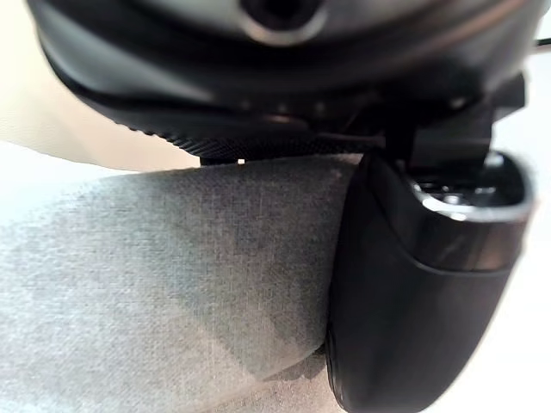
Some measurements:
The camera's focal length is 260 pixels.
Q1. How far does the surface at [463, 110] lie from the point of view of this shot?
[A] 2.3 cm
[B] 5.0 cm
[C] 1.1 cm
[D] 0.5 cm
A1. [B] 5.0 cm

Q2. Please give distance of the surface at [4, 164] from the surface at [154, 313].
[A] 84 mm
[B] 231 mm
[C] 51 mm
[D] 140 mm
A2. [C] 51 mm

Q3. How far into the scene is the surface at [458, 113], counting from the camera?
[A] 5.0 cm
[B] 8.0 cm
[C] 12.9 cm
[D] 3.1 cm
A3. [A] 5.0 cm

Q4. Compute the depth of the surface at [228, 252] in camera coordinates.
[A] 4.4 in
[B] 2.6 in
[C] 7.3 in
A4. [B] 2.6 in

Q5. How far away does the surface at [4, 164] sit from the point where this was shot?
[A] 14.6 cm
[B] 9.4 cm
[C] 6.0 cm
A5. [C] 6.0 cm

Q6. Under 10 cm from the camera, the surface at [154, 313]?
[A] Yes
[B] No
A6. [A] Yes

